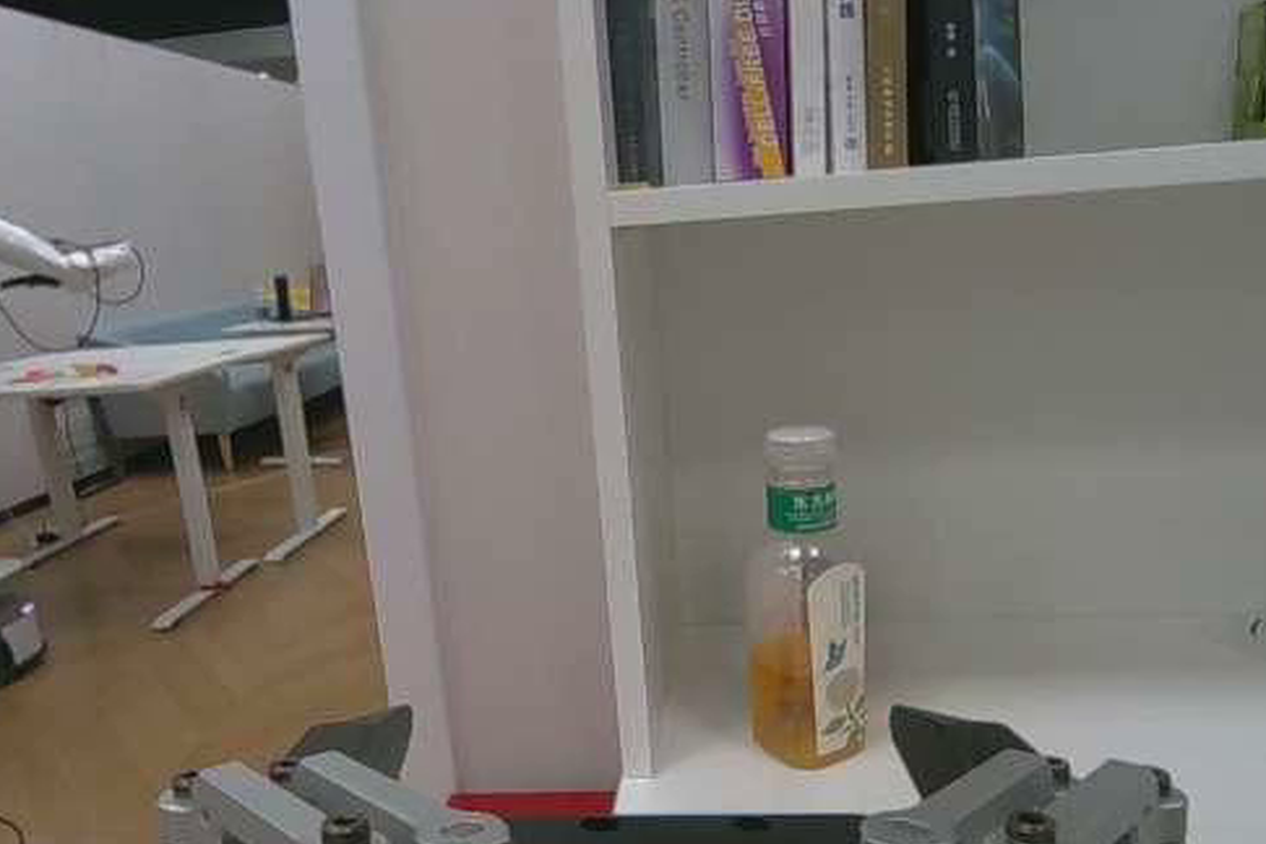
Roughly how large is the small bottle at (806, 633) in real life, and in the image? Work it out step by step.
Physical span ≈ 20.0 cm
Opposite edges: (802, 427), (809, 766)
Apparent span = √((809 - 802)² + (766 - 427)²) = 339 px
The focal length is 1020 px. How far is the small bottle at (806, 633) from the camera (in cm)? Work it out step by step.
Depth = focal length · physical span / apparent span = 1020 · 20.0 / 339 = 60.2 cm
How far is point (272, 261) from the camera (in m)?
6.06
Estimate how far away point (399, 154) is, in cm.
76.7
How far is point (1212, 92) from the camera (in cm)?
67.4
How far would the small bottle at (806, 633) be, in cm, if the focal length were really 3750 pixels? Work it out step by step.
Depth = focal length · physical span / apparent span = 3750 · 20.0 / 339 = 221.2 cm
